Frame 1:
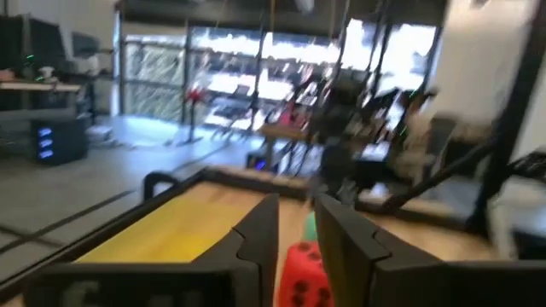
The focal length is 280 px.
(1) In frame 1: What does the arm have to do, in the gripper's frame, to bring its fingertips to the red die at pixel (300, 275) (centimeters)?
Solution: right by 2.0cm; down by 18.7cm; forward by 16.1cm
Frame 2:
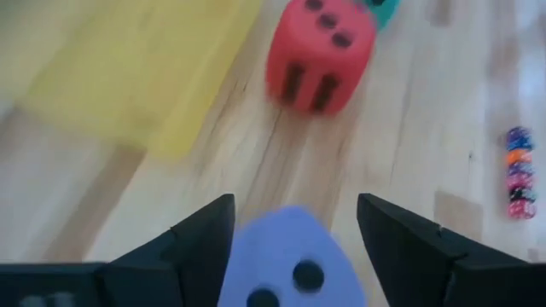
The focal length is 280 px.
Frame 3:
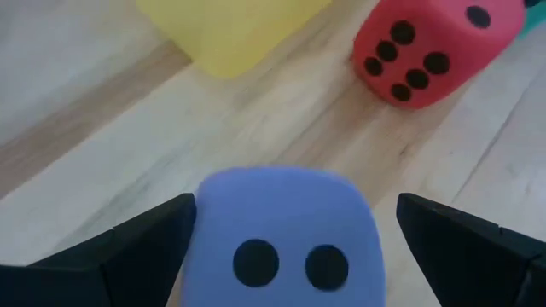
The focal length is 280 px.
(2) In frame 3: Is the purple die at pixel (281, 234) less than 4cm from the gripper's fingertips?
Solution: yep
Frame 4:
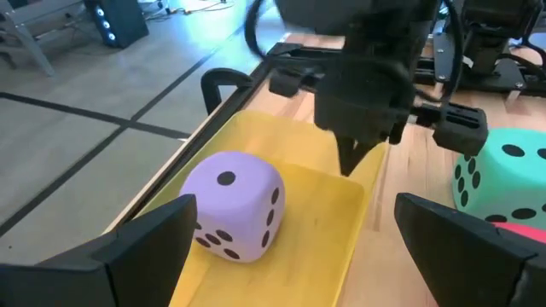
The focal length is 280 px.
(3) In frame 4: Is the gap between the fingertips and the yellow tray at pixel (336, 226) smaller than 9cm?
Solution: nope
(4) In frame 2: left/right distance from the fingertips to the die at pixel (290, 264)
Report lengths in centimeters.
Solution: left by 0.2cm
